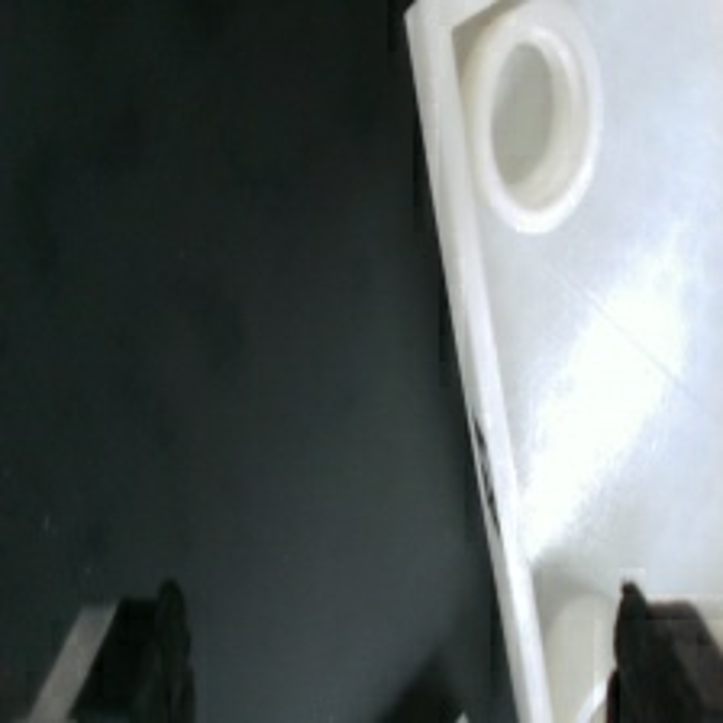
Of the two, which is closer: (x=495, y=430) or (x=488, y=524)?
(x=495, y=430)

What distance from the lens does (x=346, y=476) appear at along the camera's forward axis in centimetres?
17.5

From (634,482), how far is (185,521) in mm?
155

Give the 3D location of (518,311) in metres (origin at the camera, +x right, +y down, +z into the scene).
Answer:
(0.049, -0.008, 0.166)

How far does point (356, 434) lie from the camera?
172 mm

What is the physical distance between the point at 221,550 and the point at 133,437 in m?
0.04

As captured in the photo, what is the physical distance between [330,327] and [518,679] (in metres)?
0.10

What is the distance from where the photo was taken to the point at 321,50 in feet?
0.50

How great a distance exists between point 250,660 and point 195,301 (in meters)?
0.08

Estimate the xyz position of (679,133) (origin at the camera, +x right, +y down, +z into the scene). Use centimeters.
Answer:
(9.8, -3.9, 16.0)

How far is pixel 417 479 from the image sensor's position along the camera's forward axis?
6.93 inches

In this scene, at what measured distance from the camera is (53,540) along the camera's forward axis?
0.17 metres

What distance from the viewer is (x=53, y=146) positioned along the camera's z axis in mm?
153

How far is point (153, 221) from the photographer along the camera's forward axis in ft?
0.52

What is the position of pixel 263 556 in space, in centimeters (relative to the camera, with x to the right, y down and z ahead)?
(-3.6, 3.9, 17.8)

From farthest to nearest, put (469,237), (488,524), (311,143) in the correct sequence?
1. (488,524)
2. (311,143)
3. (469,237)

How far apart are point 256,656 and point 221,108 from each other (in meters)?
0.11

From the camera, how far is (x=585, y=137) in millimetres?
133

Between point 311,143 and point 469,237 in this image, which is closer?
point 469,237

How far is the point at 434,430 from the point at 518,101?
6.5 cm

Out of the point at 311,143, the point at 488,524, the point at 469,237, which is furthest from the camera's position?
the point at 488,524

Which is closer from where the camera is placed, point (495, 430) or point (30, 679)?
point (495, 430)

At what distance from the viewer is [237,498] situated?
6.84 inches
